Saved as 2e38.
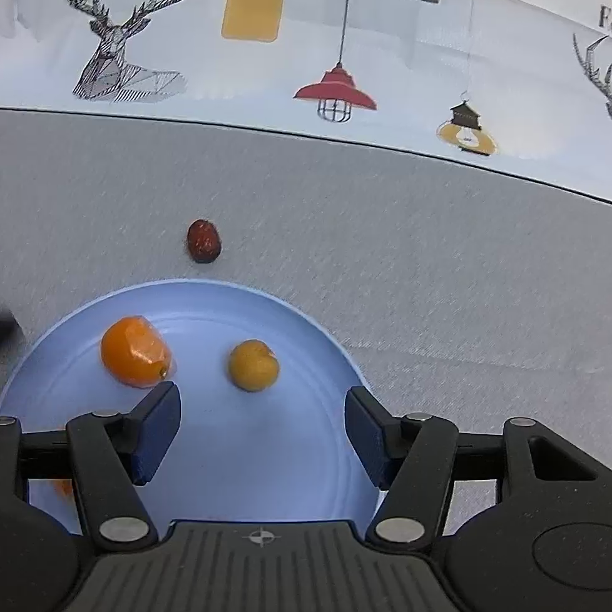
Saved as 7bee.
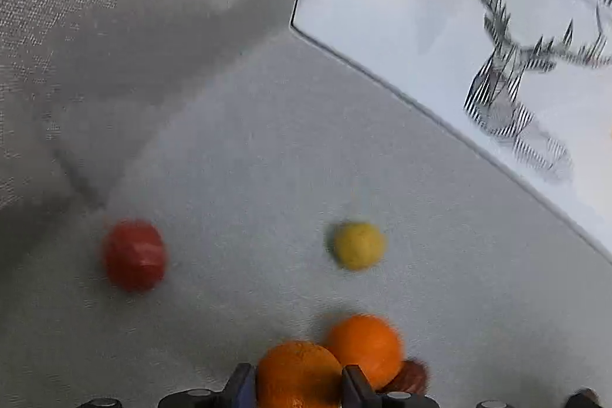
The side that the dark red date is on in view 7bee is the right.
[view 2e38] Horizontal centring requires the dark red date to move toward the right.
